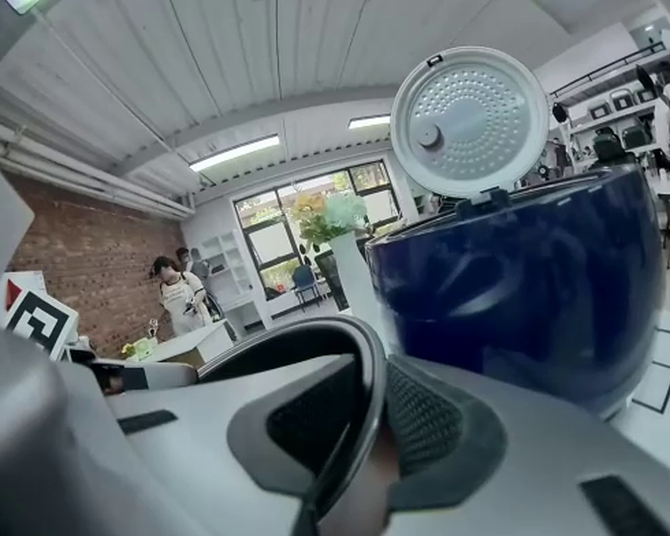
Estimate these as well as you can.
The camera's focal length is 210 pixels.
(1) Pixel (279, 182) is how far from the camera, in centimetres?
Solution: About 399 cm.
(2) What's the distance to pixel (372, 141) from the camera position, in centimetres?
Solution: Its depth is about 402 cm.
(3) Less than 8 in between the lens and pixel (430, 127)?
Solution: No
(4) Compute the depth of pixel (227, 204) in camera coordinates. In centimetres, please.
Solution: It's 378 cm away.
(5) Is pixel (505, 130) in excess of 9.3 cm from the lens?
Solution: Yes
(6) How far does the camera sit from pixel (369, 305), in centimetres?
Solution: Estimated at 52 cm.
